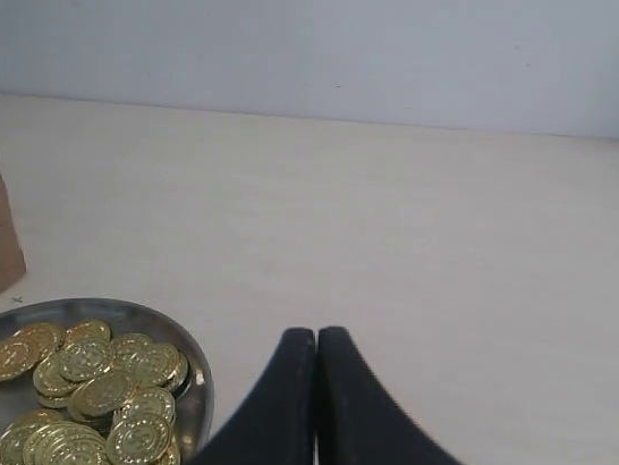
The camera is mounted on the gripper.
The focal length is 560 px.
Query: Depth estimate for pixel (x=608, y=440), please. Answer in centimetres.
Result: ~32.2 cm.
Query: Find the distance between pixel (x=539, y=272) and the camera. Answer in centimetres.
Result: ~44.5 cm.
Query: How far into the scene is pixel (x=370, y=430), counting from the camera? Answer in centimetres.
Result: ~7.9 cm.
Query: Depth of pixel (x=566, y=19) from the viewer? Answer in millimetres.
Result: ~576 mm.
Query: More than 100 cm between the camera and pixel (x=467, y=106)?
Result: No.
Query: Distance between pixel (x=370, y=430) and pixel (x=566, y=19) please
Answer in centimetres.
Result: ~61.2 cm.
